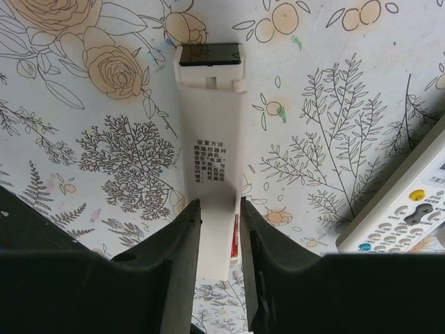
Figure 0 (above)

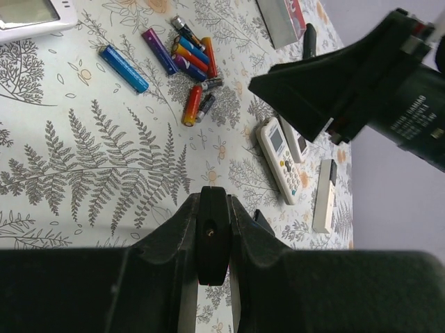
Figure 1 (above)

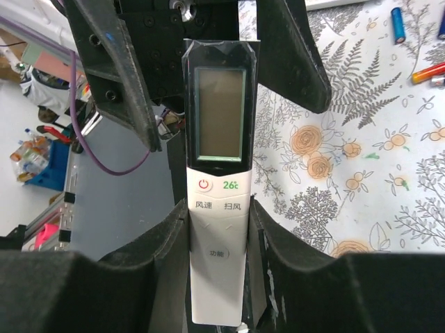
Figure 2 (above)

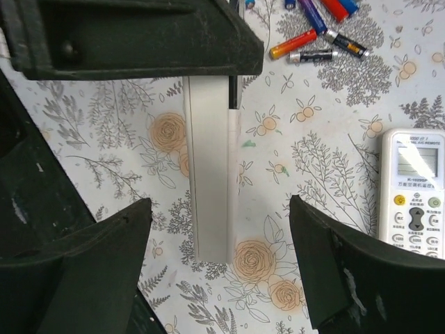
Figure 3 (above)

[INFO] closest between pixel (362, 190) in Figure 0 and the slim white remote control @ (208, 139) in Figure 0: The slim white remote control @ (208, 139) in Figure 0.
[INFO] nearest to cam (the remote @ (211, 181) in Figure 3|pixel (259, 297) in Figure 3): The remote @ (211, 181) in Figure 3.
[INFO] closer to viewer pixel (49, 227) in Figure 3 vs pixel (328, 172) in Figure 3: Pixel (328, 172) in Figure 3.
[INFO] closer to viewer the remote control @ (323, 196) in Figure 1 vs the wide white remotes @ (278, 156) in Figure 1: The wide white remotes.
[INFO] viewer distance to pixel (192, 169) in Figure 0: 13.4 cm.
